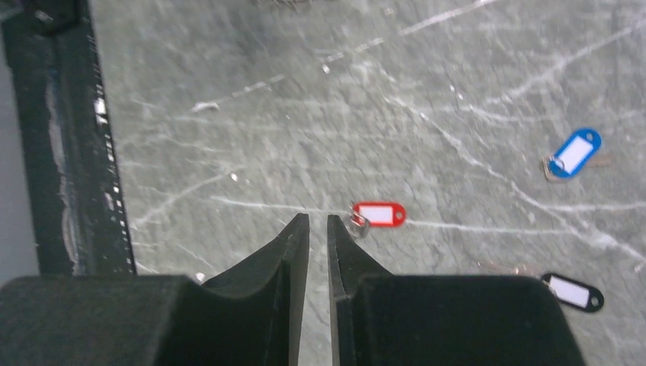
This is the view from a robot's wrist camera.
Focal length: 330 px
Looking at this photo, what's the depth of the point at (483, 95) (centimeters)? Estimated at 29.6 centimeters.
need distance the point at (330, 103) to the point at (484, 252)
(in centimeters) 19.6 centimeters
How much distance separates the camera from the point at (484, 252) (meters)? Estimated at 0.284 meters.
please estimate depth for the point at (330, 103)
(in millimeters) Close to 325 millimeters.
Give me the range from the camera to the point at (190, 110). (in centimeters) Close to 35.6 centimeters.
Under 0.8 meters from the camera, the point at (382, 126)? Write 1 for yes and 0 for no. 1
